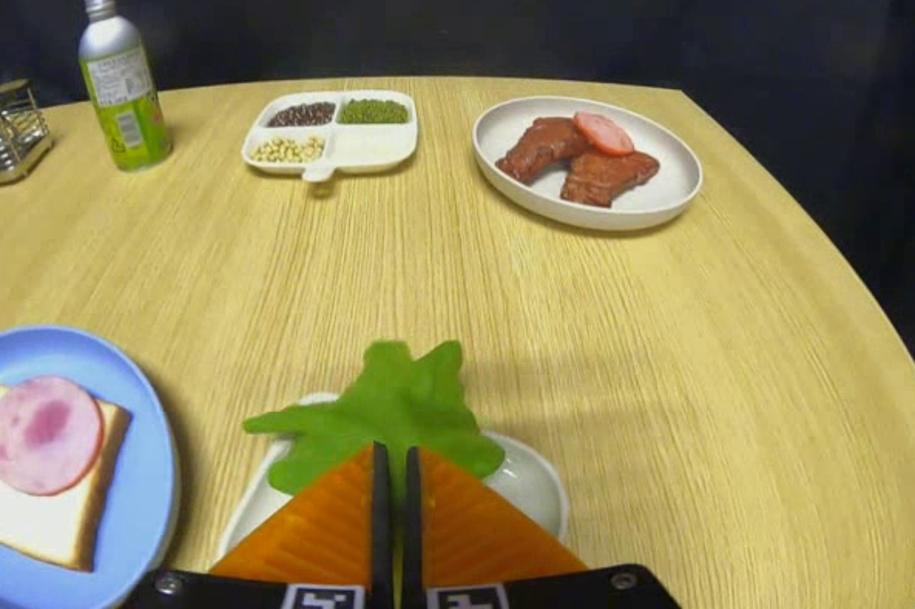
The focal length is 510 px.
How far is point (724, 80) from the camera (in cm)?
62.1
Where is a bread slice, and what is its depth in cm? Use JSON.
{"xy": [39, 524], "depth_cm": 15.5}
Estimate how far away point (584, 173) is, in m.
0.393
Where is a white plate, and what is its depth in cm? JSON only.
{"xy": [368, 147], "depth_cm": 44.2}
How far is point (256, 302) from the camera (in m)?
0.313
